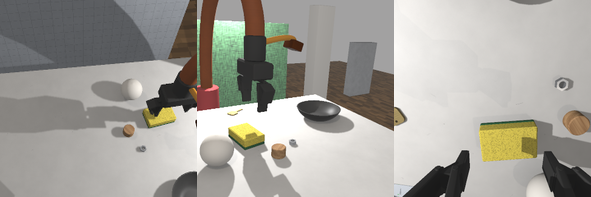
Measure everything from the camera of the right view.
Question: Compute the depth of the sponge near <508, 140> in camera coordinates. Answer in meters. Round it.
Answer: About 0.22 m

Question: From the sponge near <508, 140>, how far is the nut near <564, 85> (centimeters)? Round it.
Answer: About 11 cm

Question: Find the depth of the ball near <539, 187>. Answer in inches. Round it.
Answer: About 9 in

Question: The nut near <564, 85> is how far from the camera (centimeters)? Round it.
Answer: About 21 cm

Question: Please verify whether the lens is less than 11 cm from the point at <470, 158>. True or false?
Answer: False

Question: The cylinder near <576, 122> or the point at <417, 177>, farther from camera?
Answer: The point at <417, 177>

